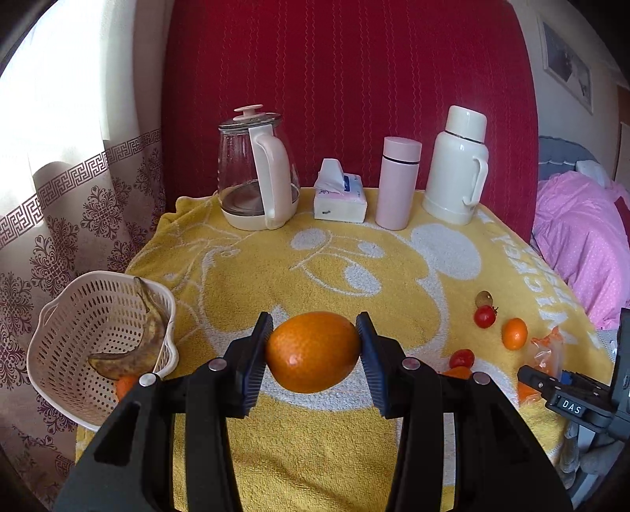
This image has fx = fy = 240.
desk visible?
yes
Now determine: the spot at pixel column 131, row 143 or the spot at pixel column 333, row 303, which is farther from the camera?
the spot at pixel column 131, row 143
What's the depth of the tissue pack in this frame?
411 millimetres
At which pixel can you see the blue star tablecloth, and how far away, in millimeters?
not found
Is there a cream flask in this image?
yes
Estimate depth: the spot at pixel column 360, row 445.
156 millimetres
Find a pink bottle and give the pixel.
column 396, row 183
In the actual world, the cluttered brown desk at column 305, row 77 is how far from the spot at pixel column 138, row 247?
no cluttered brown desk visible
